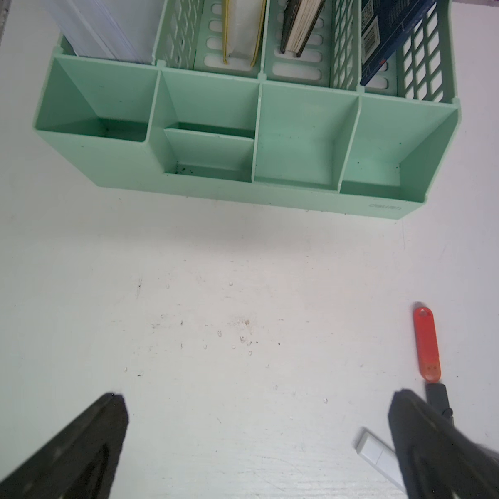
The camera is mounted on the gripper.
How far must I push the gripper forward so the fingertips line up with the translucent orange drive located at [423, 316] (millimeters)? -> Approximately 153mm.
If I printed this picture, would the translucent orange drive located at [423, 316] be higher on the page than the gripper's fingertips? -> Yes.
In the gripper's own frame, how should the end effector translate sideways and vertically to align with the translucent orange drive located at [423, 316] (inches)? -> It's 6.3in right and 3.7in down.
